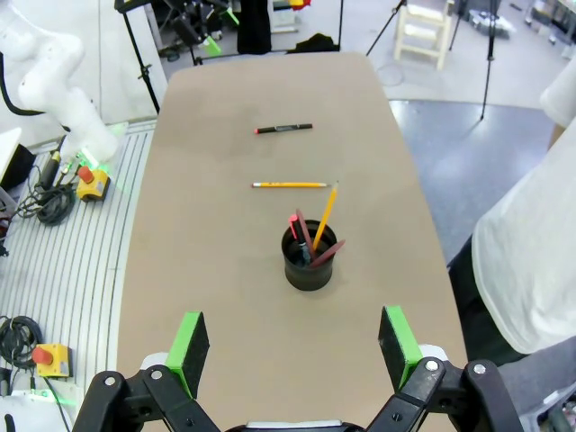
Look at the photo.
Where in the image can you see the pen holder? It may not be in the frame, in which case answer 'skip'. [307, 268]
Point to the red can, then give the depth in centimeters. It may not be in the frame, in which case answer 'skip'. skip
